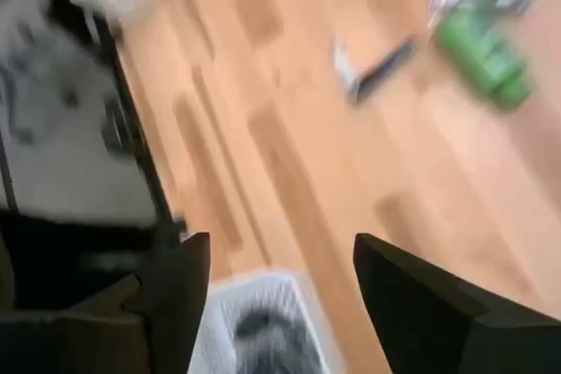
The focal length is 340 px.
TCP vertical move in camera frame for the green tube at (475, 47): up
required lateral move for the green tube at (475, 47): right
fingertips to the green tube at (475, 47) along approach axis (cm): 23
